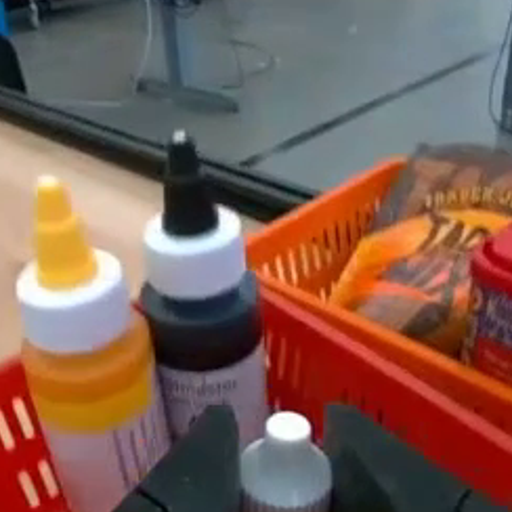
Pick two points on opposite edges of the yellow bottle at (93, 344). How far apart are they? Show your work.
Physical size ≈ 3.2 cm
Endpoints: (24, 363), (148, 330)
Size in the image = √((148 - 24)² + (363 - 330)²) = 128 px
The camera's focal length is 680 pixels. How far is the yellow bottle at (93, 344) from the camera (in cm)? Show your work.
Depth = focal length · physical size / size in the image = 680 · 3.2 / 128 = 17.0 cm
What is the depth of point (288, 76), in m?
3.31
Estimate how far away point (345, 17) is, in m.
4.09
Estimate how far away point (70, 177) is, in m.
0.46
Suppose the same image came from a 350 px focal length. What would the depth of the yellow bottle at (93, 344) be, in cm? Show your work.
Depth = focal length · physical size / size in the image = 350 · 3.2 / 128 = 8.8 cm
